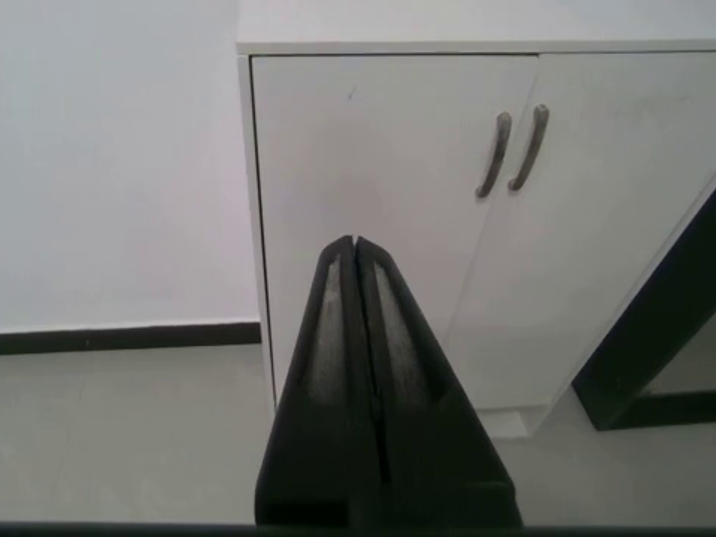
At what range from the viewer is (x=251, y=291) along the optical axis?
0.99m

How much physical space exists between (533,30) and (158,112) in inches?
20.16

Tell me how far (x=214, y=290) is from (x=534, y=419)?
67.9 centimetres

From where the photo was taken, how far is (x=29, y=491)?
838 millimetres

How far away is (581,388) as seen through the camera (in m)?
1.07

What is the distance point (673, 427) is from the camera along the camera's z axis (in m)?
1.10

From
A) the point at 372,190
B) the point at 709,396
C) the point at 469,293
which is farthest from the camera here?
the point at 709,396

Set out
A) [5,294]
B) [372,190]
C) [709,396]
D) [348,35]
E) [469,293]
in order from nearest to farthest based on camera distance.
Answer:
[348,35] < [372,190] < [469,293] < [5,294] < [709,396]

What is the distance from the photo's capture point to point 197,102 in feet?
2.27

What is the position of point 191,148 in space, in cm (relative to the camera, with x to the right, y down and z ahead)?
(-26.0, -18.7, 74.2)

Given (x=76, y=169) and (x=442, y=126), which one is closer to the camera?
(x=442, y=126)

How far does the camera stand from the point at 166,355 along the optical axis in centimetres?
104.9

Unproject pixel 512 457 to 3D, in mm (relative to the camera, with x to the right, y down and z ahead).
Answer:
(305, 377, 1002)

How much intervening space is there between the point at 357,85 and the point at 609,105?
244mm

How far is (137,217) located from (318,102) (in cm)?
52.7

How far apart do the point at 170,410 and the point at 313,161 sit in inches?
28.52

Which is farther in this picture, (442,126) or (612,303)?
(612,303)

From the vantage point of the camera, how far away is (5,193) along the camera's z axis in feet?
2.44

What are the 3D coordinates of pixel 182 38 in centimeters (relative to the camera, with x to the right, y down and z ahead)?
(-23.3, -30.5, 63.0)

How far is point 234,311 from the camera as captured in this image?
1.02 meters

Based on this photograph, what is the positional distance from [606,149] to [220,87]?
496 mm

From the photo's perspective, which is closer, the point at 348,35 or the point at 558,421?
the point at 348,35

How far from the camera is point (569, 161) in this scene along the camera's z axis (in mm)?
522
